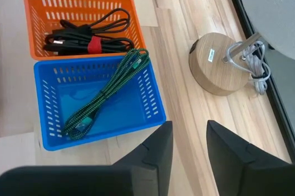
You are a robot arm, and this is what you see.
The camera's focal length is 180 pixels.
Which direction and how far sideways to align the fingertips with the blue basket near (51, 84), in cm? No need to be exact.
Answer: 18 cm left
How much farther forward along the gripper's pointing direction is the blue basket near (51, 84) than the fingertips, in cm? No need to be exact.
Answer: 14 cm
